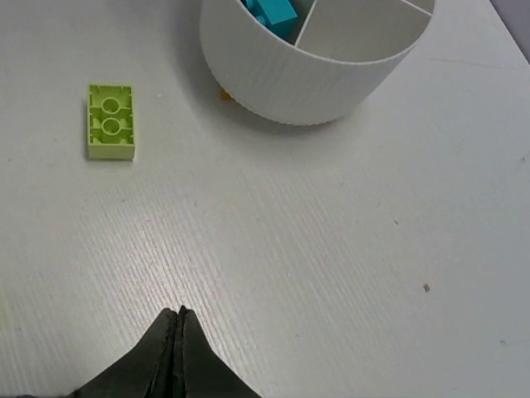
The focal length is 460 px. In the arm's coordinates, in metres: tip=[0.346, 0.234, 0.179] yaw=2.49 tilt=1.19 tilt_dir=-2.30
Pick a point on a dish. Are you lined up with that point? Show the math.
Dish: pixel (315, 85)
Going straight down, the gripper lands at: (138, 363)
Gap right in the image ≈ 0.099 m
Gap up in the image ≈ 0.170 m
Image right, in the arm's axes = (cos(yaw), sin(yaw)) = (cos(2.49), sin(2.49)) = (-0.795, 0.606)
Image up, in the arm's axes = (-sin(yaw), cos(yaw)) = (-0.606, -0.795)
Move = gap right × image right + gap up × image up = 0.099 × (-0.795, 0.606) + 0.170 × (-0.606, -0.795) = (-0.182, -0.075) m
New position = tip + move = (0.346, 0.234) + (-0.182, -0.075) = (0.164, 0.159) m
Length of the move = √((-0.182)² + (-0.075)²) = 0.197 m
Lined up (within 0.02 m)? 0.197 ≥ 0.02, so no
